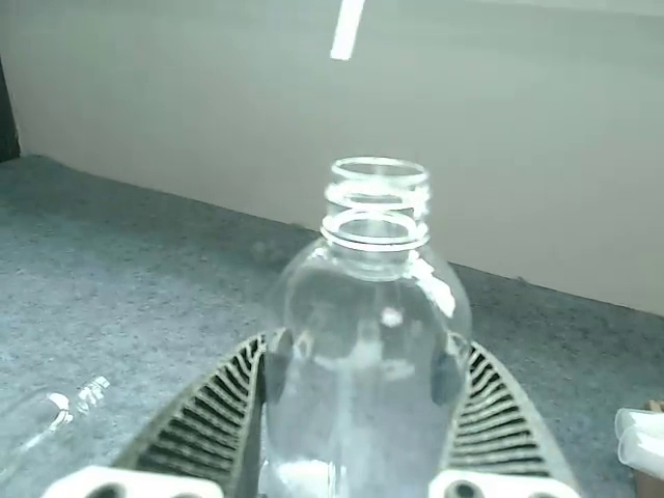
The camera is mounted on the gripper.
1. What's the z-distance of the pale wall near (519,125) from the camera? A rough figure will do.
~415 mm
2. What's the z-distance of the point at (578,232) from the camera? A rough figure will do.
~431 mm
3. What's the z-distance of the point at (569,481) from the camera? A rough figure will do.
~74 mm
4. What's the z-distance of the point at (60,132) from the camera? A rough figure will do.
~632 mm
